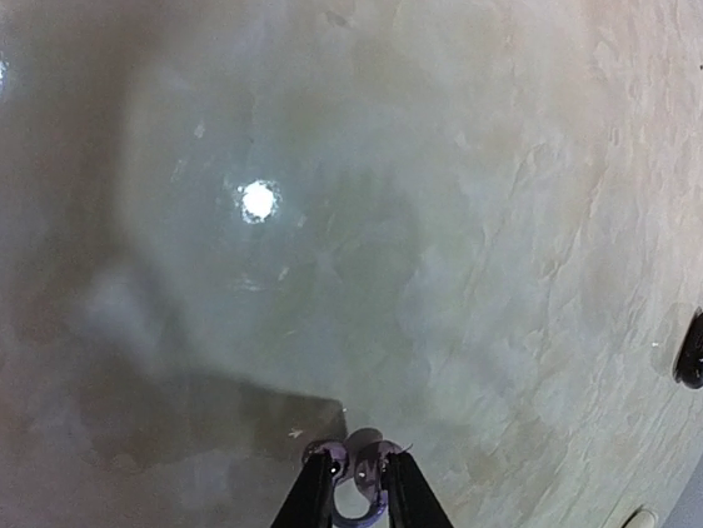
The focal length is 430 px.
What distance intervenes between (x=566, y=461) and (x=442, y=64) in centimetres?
18.8

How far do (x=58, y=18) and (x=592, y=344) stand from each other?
0.210m

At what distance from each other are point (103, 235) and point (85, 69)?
35 millimetres

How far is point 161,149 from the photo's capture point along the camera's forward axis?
0.260 feet

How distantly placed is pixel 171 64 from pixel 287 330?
0.065 metres

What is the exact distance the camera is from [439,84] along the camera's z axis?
0.104m

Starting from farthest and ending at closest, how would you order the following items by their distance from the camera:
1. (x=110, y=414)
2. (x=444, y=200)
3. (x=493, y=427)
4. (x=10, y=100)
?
(x=493, y=427) > (x=444, y=200) > (x=110, y=414) > (x=10, y=100)

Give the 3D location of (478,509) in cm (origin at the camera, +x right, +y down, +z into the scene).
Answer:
(5.3, 10.3, 15.4)

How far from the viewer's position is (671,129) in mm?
167

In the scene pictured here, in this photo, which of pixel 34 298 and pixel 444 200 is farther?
pixel 444 200

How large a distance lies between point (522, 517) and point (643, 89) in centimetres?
21.0

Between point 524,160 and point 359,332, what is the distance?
7.3cm

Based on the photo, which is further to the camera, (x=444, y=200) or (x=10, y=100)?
(x=444, y=200)

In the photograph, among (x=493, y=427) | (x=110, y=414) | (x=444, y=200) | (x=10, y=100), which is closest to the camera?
(x=10, y=100)

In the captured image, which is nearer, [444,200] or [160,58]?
[160,58]

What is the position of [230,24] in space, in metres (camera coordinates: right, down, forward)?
(-0.026, -0.051, 0.079)

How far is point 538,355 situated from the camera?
145mm

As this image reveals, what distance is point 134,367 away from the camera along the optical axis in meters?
0.085

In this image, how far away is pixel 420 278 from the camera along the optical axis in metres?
0.114

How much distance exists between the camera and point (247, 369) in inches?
3.84

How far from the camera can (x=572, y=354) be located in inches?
6.15

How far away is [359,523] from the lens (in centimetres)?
11.9

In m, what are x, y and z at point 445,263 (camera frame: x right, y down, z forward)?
(0.026, 0.000, 0.116)
